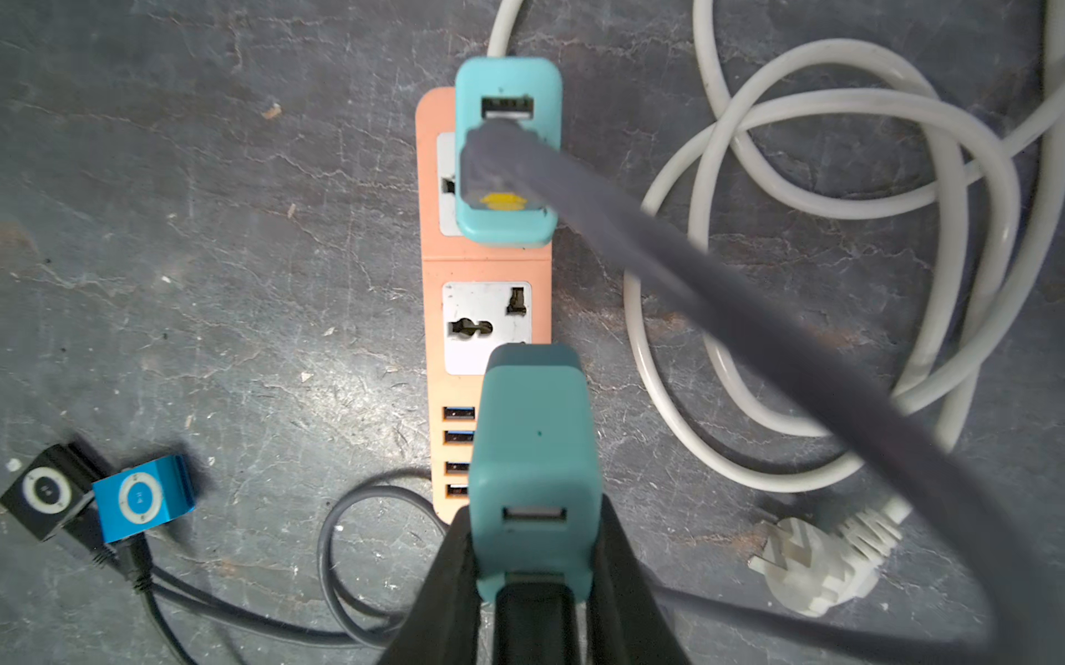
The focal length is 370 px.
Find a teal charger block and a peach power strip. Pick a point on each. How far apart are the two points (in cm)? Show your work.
Teal charger block: pixel (534, 467), depth: about 6.8 cm
Peach power strip: pixel (486, 287), depth: about 14.0 cm
Difference in the image plane: about 4.1 cm
Depth difference = 14.0 - 6.8 = 7.2 cm
Total distance = sqrt(difference in the image plane^2 + depth difference^2) = sqrt(4.1^2 + 7.2^2) = 8.3 cm
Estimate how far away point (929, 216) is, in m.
0.16
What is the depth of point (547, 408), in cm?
7.8
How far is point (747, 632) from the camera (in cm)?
19.3
